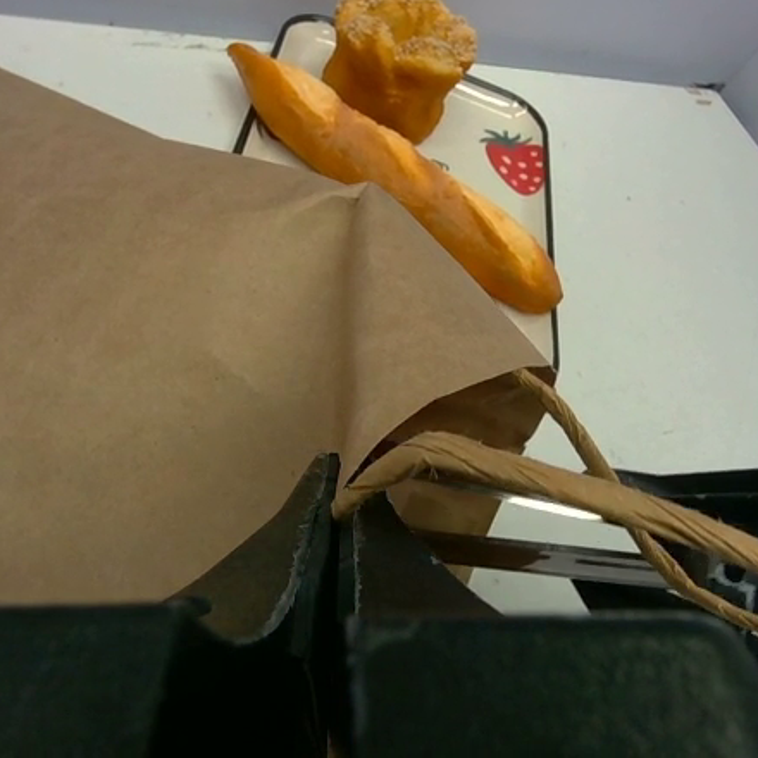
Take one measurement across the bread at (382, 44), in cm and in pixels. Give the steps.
Real span ≈ 10.6 cm
Opposite edges: (334, 17), (452, 85)
Span in the image = √((452 - 334)² + (85 - 17)²) = 136 px
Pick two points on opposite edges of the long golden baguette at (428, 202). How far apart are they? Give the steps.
Real span ≈ 30.5 cm
Opposite edges: (236, 66), (561, 297)
Span in the image = √((561 - 236)² + (297 - 66)²) = 399 px
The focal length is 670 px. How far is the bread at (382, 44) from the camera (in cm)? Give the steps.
Distance = focal length · real span / span in the image = 670 · 10.6 / 136 = 52.2 cm
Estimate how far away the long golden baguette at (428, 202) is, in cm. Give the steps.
Distance = focal length · real span / span in the image = 670 · 30.5 / 399 = 51.2 cm
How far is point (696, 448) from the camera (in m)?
0.515
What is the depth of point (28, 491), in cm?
25.9
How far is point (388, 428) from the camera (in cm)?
13.6
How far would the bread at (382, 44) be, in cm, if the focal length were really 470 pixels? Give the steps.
Distance = focal length · real span / span in the image = 470 · 10.6 / 136 = 36.6 cm
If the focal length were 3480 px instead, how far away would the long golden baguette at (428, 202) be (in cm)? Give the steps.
Distance = focal length · real span / span in the image = 3480 · 30.5 / 399 = 266.0 cm
